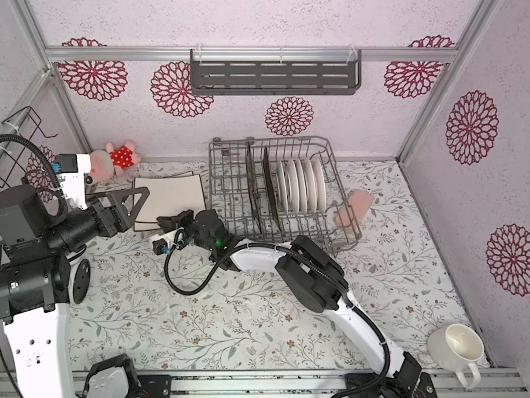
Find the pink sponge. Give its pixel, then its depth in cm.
(359, 200), 109.6 cm
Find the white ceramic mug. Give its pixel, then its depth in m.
(457, 347), 0.803 m
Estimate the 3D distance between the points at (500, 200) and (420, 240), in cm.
24.2
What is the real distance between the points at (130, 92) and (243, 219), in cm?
54.8
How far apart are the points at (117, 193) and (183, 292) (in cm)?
39.2
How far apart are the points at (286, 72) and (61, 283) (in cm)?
79.5
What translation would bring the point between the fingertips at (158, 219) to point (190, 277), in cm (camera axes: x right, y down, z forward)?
9.1, 16.8, -0.2
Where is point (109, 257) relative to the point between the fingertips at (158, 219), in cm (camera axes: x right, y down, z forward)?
-15.6, 11.8, 3.8
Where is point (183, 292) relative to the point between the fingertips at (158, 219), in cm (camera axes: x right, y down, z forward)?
9.0, 17.3, -12.2
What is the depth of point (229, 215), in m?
1.078
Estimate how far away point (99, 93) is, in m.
1.062
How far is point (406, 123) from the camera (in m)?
1.171
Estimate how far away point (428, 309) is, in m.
0.880
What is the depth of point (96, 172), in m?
1.125
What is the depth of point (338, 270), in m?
0.646
